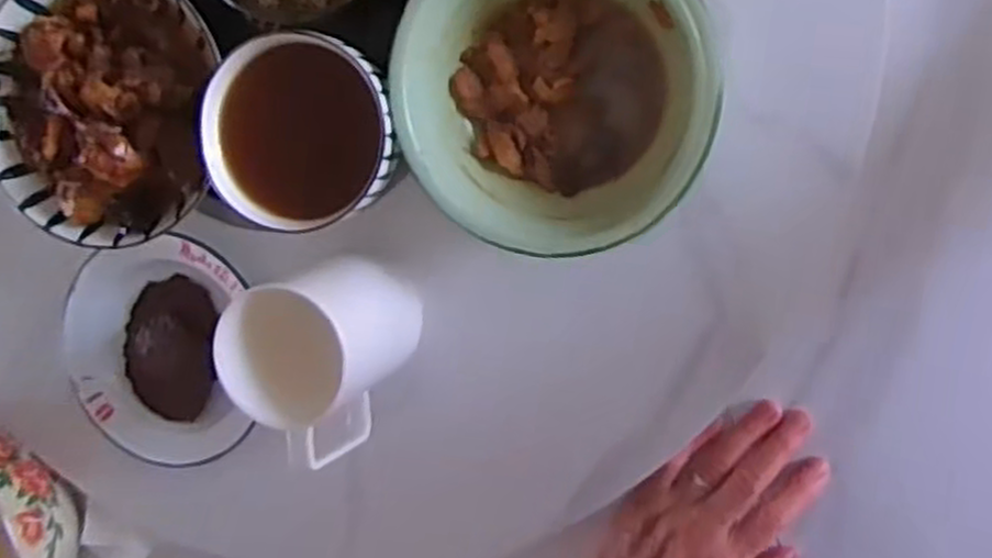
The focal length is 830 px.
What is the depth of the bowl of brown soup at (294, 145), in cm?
48.4
